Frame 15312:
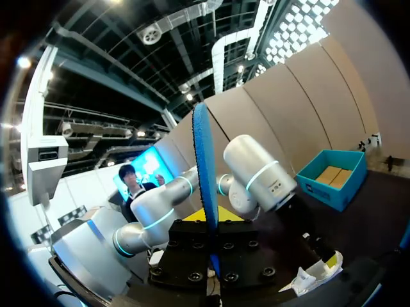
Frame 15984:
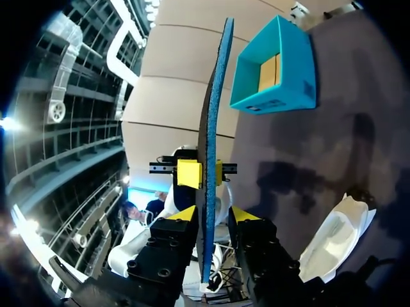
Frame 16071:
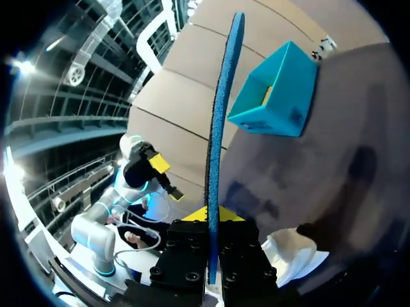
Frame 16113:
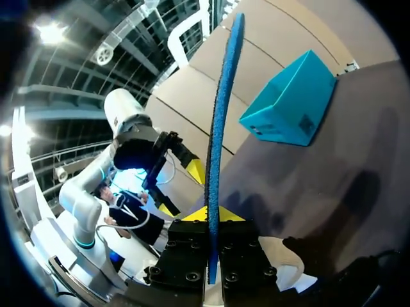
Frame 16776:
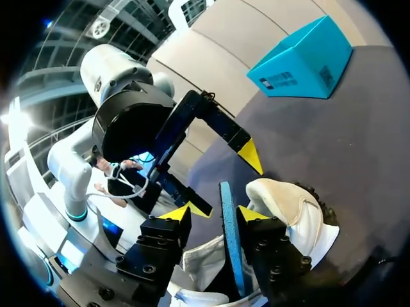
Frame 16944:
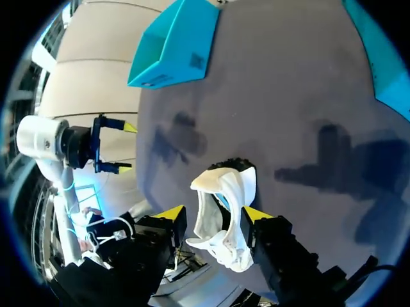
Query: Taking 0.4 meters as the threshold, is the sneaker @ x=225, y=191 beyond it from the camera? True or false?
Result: False
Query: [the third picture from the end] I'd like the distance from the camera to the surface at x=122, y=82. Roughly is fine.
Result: Maybe 3.8 meters.
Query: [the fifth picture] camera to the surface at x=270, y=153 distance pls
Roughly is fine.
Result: Close to 0.3 meters.
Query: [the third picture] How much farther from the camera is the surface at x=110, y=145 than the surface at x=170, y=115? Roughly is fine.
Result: Estimated 3.6 meters.
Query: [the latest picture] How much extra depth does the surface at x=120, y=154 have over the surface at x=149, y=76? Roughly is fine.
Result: By about 1.2 meters.
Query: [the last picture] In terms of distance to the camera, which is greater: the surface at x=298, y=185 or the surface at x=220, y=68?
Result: Farther: the surface at x=220, y=68
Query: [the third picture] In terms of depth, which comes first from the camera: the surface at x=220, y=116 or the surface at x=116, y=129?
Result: The surface at x=220, y=116 sits closer.
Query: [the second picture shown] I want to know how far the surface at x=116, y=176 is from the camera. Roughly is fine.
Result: I'd estimate 5.5 meters.
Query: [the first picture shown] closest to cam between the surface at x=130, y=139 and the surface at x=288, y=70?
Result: The surface at x=288, y=70, I think.
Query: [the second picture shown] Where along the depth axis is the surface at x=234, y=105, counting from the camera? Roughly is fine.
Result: It's about 0.5 meters away.
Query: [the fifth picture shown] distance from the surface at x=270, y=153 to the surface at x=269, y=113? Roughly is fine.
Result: About 0.2 meters apart.
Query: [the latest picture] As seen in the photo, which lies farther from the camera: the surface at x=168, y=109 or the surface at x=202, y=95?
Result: My answer is the surface at x=168, y=109.
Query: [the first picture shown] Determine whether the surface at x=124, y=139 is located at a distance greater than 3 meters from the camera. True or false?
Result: True
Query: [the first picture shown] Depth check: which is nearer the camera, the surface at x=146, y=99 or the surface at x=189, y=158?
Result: The surface at x=189, y=158 is nearer.
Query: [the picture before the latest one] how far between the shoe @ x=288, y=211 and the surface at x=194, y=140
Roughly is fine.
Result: About 1.8 meters apart.
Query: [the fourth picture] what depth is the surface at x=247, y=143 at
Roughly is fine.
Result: Approximately 0.8 meters.
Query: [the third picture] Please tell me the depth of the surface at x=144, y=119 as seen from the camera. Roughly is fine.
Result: The depth is 1.5 meters.
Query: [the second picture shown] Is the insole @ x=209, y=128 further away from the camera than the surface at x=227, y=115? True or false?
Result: False
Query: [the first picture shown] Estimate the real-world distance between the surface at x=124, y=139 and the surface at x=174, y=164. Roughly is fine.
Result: About 5.3 meters, straight-line.
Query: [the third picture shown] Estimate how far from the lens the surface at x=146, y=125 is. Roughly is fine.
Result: The depth is 1.5 meters.
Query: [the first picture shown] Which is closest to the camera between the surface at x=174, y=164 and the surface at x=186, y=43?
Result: Pretty sure it's the surface at x=174, y=164.
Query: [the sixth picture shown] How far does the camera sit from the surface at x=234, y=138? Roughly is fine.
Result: The surface at x=234, y=138 sits about 0.3 meters away.
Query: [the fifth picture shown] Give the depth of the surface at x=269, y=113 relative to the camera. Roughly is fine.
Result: I'd say 0.4 meters.
